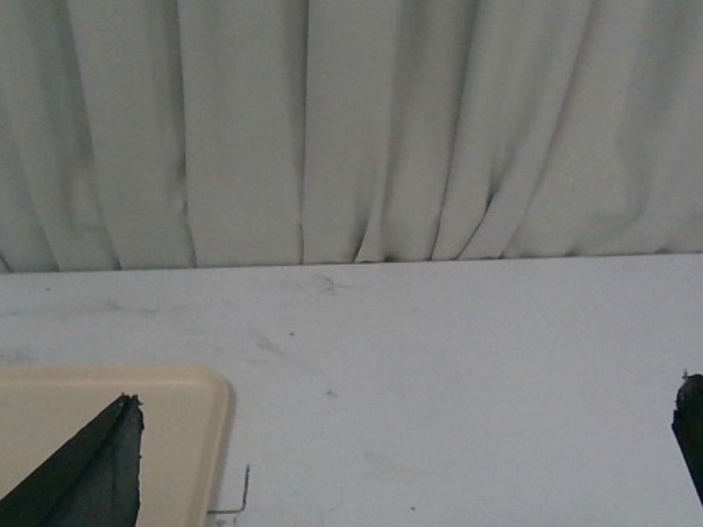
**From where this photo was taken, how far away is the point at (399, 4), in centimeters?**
About 46.9 centimeters from the camera.

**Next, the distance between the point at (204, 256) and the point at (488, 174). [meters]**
roughly 0.274 meters

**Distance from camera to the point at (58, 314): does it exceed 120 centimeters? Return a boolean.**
false

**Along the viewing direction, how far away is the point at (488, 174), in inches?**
Somewhere near 22.7 inches.

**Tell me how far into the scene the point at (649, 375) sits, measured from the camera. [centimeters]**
About 51.5 centimeters from the camera.

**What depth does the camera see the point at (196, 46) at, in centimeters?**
Somewhere near 48.0 centimeters.

